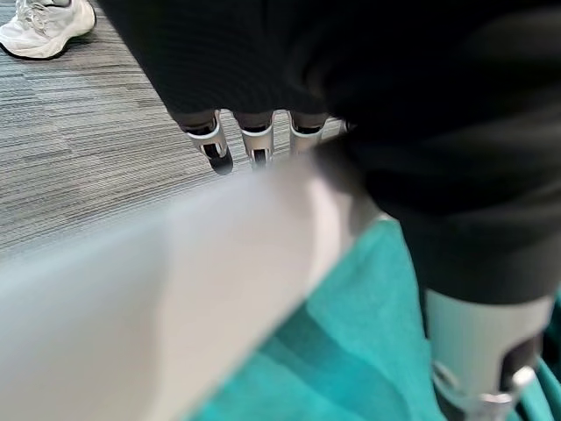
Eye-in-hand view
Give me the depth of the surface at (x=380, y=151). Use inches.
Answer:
2.4 in
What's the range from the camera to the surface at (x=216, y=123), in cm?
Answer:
11.9 cm
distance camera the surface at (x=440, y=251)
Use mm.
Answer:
63 mm
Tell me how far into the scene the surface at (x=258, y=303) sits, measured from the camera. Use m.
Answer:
0.071 m
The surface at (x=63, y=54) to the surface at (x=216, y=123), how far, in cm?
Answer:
83.8 cm
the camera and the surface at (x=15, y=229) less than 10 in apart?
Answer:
no
